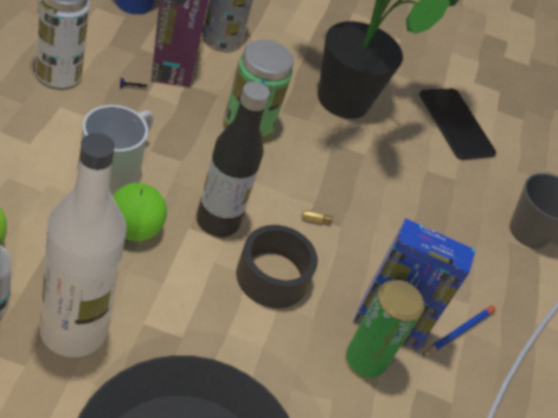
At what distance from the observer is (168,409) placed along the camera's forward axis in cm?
96.0

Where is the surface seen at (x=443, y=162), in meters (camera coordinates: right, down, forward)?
(0.251, -0.071, 1.333)

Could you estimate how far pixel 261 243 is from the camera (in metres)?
1.114

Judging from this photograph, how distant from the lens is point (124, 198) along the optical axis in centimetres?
105.8

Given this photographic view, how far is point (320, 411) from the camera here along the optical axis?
3.303ft

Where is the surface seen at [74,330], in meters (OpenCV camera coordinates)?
(-0.218, 0.129, 0.936)

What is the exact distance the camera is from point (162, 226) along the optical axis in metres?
1.089

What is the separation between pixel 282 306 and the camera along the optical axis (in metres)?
1.083

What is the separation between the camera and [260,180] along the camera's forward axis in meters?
1.217

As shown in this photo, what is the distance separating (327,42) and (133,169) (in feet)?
1.177

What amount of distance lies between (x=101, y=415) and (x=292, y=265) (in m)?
0.327

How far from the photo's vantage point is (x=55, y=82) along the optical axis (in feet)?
4.018

